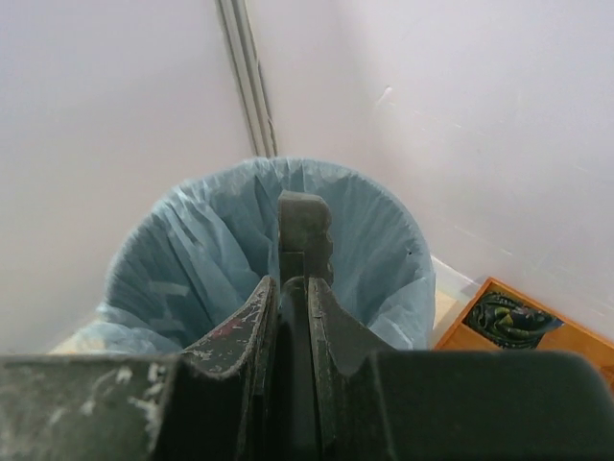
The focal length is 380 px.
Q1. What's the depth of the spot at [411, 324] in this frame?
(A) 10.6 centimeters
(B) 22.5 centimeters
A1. B

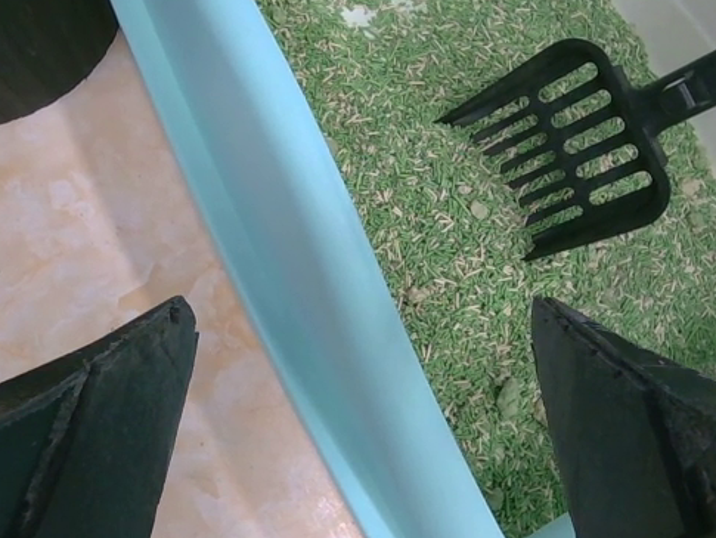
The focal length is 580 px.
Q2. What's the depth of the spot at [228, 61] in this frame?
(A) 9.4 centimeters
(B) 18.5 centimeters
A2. B

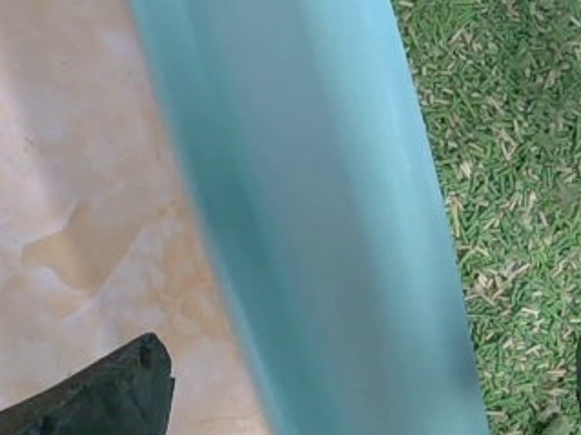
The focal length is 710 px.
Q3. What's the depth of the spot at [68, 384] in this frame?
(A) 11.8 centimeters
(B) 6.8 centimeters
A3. A

